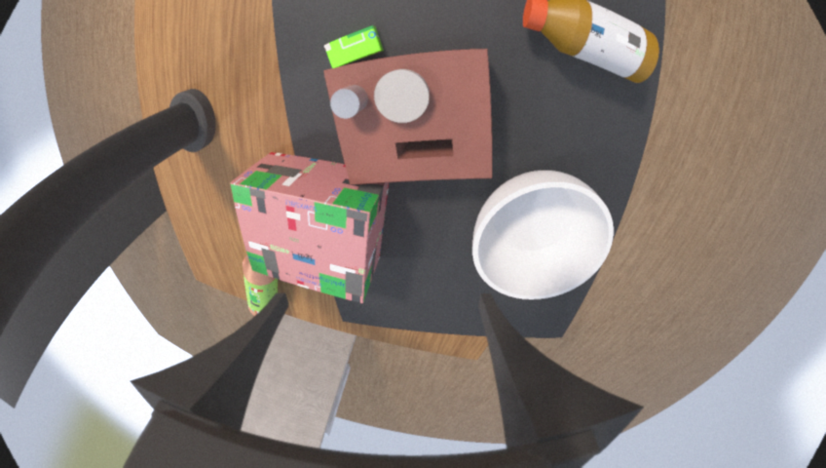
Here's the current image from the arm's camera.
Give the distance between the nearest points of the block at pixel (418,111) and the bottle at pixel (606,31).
approximately 4.1cm
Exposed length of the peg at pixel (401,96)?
approximately 0.9cm
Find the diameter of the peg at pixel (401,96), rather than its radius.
approximately 4.3cm
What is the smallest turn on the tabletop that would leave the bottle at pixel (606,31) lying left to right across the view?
approximately 6°
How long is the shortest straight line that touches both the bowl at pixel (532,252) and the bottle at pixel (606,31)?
approximately 10.7cm
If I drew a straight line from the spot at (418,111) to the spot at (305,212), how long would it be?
approximately 13.8cm
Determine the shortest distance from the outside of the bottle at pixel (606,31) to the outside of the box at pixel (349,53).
approximately 12.9cm
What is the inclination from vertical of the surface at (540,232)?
approximately 90°
